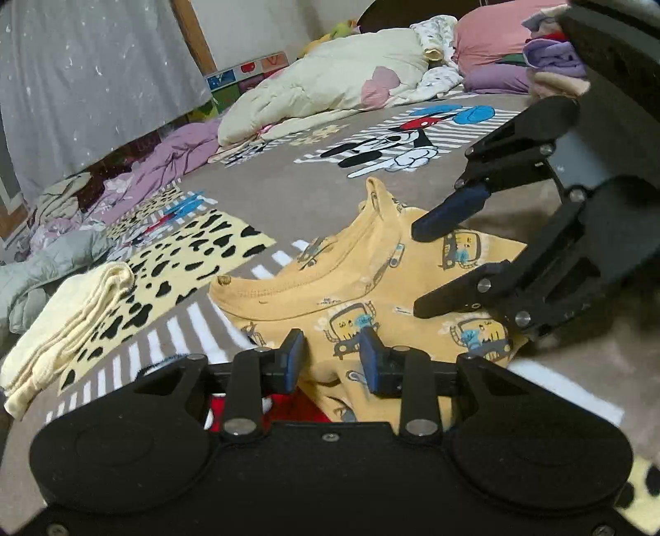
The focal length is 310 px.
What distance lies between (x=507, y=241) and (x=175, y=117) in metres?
1.62

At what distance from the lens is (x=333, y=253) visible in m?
0.21

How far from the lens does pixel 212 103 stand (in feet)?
4.66

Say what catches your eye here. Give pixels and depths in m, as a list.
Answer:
- yellow shirt (371,285): 0.186 m

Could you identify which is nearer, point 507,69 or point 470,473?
point 470,473

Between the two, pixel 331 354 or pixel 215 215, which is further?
pixel 215 215

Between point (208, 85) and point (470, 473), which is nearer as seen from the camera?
point (470, 473)

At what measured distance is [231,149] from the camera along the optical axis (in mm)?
1046

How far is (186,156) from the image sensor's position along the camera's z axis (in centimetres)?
109.8

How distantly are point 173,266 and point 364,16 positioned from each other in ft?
5.28

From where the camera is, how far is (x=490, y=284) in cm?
12.7

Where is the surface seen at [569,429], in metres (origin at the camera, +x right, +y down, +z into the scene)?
(0.054, 0.037, 0.046)

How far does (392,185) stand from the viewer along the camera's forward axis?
33.5 centimetres

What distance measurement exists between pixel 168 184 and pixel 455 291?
117.3 cm

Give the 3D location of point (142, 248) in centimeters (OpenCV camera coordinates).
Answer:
(-34.0, -3.1, 47.8)

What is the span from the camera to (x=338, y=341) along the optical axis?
15.3cm

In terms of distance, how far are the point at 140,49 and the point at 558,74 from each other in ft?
5.63

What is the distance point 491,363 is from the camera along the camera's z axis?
0.09 metres
